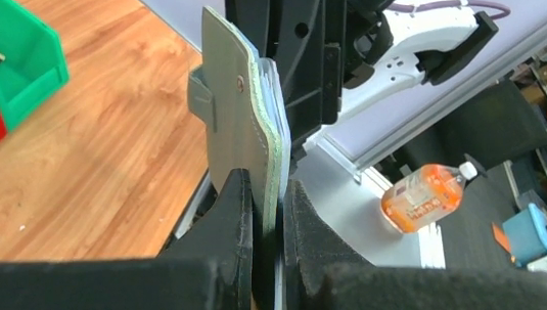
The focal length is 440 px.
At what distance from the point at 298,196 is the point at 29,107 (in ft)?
1.56

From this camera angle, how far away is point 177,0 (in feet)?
2.83

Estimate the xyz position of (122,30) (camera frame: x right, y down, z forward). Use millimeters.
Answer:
(-252, -208, 721)

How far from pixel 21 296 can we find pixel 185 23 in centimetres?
91.8

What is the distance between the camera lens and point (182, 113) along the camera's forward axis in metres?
0.71

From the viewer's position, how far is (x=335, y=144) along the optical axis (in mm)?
971

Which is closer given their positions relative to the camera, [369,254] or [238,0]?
[238,0]

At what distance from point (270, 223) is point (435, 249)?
1.01 m

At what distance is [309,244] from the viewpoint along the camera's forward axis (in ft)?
0.28

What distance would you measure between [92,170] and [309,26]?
40.3 centimetres

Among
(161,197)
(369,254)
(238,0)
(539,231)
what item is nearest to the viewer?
(238,0)

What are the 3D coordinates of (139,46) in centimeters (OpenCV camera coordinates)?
(-22.5, -18.2, 72.9)

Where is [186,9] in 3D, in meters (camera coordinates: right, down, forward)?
(-0.175, -0.293, 0.872)

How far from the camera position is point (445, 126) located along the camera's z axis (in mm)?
2795

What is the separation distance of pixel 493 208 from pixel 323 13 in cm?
453.5

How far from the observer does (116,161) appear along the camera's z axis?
57.4cm

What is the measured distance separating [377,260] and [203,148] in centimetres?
40.4

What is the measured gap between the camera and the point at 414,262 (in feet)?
3.09

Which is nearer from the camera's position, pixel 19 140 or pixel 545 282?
pixel 545 282

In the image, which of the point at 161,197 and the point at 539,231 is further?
the point at 539,231

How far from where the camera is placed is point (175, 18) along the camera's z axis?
88.9cm

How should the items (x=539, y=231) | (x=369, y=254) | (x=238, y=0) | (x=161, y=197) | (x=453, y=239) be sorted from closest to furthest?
(x=238, y=0) < (x=161, y=197) < (x=369, y=254) < (x=453, y=239) < (x=539, y=231)

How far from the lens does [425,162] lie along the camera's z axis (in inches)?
96.86
